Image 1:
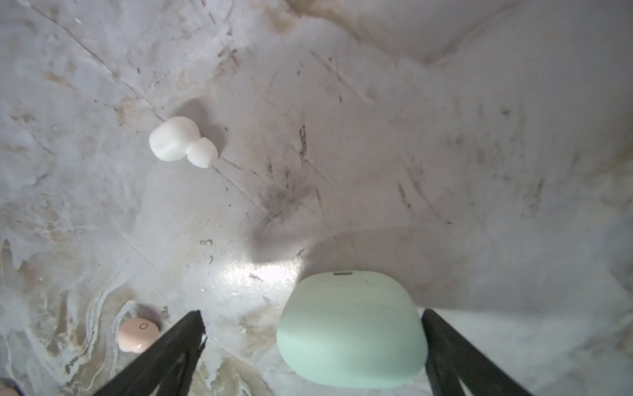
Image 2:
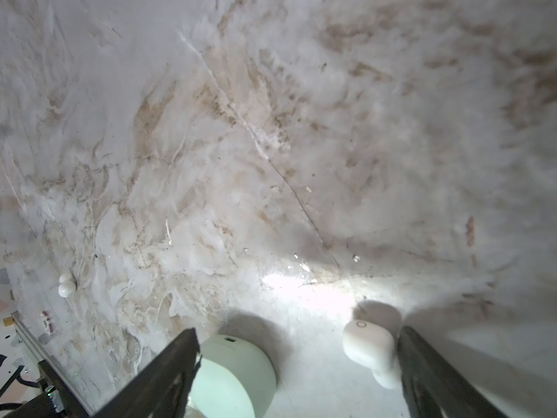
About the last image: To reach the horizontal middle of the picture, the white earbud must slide left.
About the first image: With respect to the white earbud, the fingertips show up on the right side of the frame.
